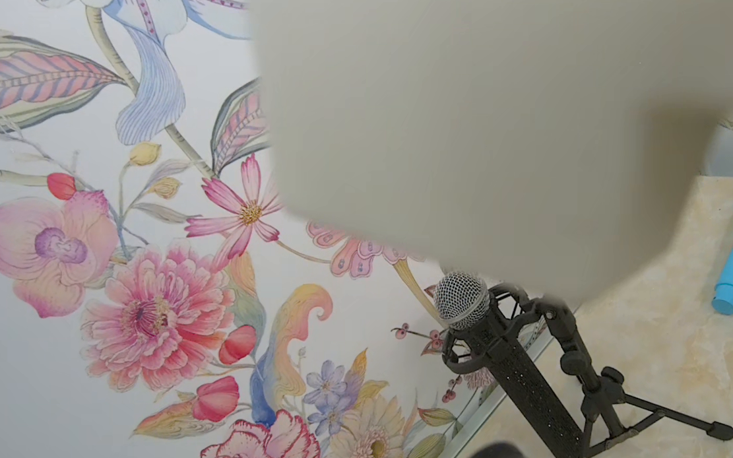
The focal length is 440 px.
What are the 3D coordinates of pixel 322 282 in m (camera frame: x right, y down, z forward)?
(-0.040, 0.053, 0.479)

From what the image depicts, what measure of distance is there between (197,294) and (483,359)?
26.2 cm

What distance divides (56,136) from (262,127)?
0.14 metres

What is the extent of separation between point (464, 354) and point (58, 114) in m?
0.37

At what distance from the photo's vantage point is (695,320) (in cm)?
44.1

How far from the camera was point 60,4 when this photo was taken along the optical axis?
39.3cm

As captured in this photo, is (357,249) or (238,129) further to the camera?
(357,249)

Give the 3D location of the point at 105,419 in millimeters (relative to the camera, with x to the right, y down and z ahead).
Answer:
(-213, 153, 426)

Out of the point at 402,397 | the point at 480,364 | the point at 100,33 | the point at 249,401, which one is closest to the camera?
the point at 480,364

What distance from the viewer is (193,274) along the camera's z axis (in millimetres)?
438

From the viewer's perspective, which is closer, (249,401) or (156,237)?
(156,237)

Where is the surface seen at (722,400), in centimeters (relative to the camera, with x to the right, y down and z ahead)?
(34.6, 15.7, 36.1)

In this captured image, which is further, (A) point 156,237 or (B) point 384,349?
(B) point 384,349

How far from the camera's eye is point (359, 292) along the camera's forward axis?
1.624ft

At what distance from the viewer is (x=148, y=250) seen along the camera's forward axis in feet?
1.40

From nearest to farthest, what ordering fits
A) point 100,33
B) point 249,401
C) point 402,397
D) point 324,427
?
1. point 100,33
2. point 249,401
3. point 324,427
4. point 402,397

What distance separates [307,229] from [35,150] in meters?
0.20

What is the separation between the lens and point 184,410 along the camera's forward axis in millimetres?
446

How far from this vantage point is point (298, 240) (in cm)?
46.7

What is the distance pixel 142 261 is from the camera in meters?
0.42

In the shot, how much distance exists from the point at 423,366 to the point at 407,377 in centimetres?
2.3

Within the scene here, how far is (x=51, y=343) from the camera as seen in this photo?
1.344ft

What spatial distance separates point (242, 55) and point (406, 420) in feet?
1.32
